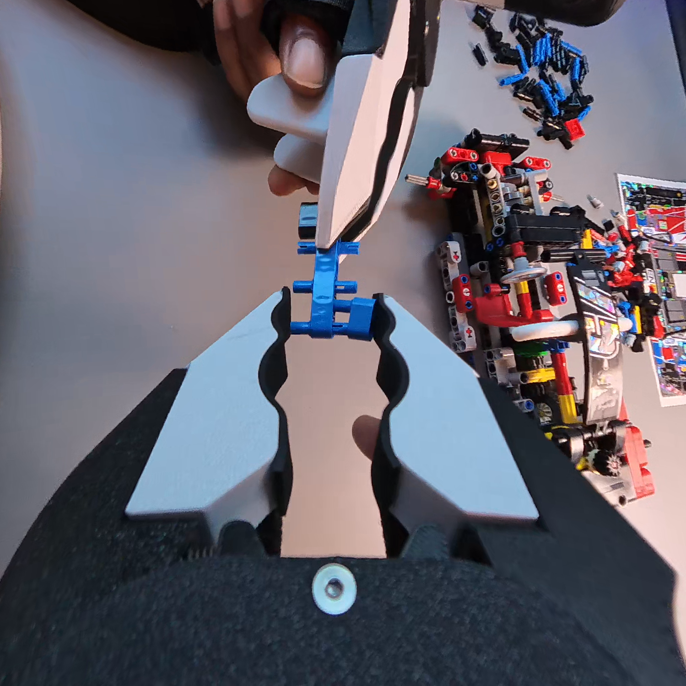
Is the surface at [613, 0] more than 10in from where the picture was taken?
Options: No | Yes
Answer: No
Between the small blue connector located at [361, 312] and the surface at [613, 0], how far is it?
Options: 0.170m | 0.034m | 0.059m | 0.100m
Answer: 0.170m
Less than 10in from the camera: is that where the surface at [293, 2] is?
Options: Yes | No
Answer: Yes
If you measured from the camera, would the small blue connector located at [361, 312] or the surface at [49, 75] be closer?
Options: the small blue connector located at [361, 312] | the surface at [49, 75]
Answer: the small blue connector located at [361, 312]
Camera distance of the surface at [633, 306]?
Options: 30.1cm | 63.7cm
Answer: 30.1cm
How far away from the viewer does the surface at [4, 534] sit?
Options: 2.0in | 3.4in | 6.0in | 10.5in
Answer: 6.0in
